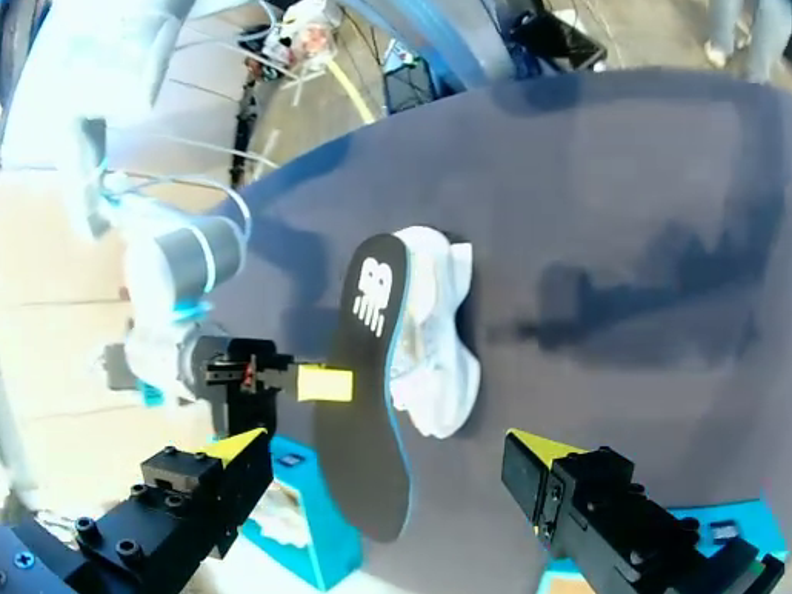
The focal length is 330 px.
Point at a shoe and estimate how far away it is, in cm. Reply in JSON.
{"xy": [437, 342], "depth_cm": 38.2}
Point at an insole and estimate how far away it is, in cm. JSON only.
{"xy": [368, 382], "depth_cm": 23.0}
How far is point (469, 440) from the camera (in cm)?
45.4
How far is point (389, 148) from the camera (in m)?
0.513
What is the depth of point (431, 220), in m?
0.477
